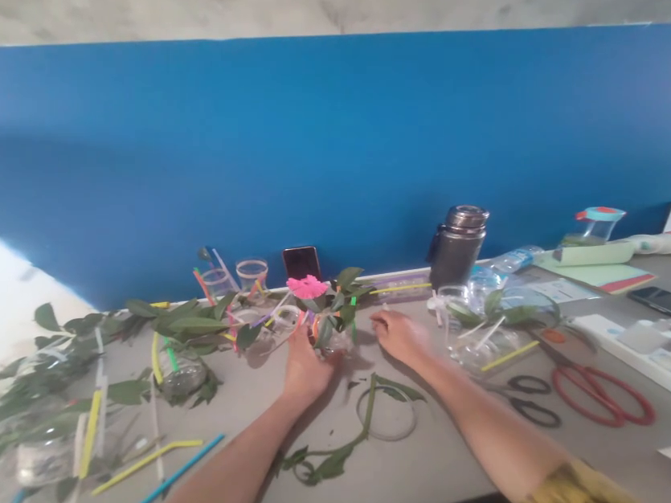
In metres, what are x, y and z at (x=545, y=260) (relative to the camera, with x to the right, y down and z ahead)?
(0.586, 0.034, 0.722)

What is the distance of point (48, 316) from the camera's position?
0.48 meters

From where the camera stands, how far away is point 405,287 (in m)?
0.57

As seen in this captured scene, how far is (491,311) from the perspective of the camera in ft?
1.66

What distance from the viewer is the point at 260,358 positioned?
448mm

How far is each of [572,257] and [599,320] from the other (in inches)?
10.57

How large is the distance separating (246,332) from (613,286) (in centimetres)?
82.0

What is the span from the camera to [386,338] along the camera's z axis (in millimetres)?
406

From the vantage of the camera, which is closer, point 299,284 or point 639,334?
point 299,284

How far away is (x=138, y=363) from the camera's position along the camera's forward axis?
1.501 feet

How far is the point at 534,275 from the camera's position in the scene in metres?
0.66

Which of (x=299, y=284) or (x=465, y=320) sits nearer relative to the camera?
(x=299, y=284)

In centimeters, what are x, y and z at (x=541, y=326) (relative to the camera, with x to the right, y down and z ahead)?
(39.5, 19.2, 49.1)

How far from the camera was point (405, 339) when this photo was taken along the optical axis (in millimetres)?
393

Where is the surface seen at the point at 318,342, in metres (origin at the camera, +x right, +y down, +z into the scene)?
(-0.020, 0.144, 0.297)

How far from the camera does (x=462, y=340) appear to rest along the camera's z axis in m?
0.41

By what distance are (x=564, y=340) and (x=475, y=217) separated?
34.2 cm

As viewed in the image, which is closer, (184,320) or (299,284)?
(299,284)

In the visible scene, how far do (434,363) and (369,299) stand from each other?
0.805 feet

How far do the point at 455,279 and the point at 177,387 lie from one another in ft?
1.87

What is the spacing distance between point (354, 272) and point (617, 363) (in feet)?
1.55
